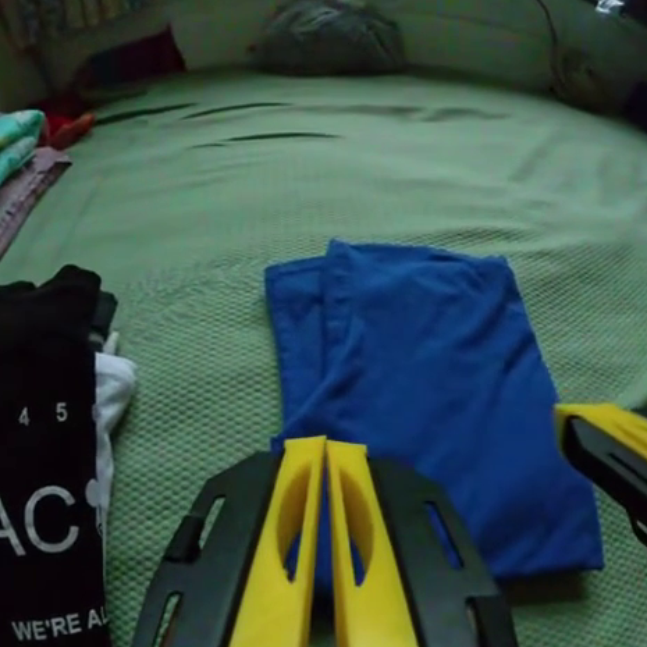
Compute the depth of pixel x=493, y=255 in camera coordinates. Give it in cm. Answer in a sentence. The scene depth at pixel x=493, y=255 is 44.8 centimeters.
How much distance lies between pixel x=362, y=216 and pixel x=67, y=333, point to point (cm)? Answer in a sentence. The distance separating pixel x=362, y=216 and pixel x=67, y=333 is roughly 35.9 centimeters.
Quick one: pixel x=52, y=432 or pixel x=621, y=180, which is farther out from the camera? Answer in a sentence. Between pixel x=621, y=180 and pixel x=52, y=432, the one lying at greater depth is pixel x=621, y=180.
